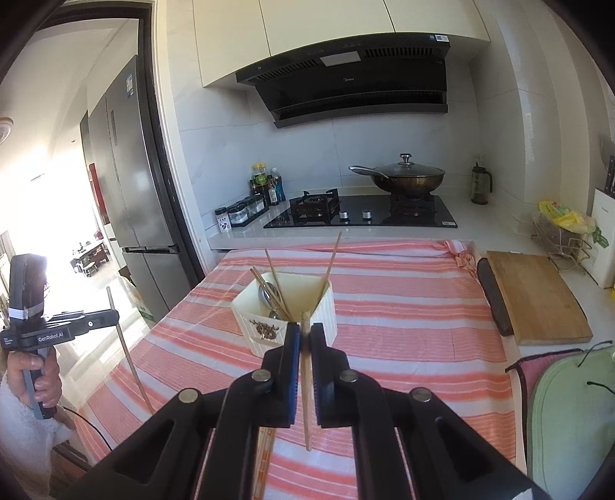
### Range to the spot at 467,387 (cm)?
approximately 27.5 centimeters

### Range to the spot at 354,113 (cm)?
approximately 94.4 centimeters

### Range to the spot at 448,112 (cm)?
approximately 81.2 centimeters

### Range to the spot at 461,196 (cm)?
approximately 97.4 centimeters

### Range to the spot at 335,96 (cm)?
approximately 87.4 centimeters

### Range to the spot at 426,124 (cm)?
approximately 89.3 centimeters

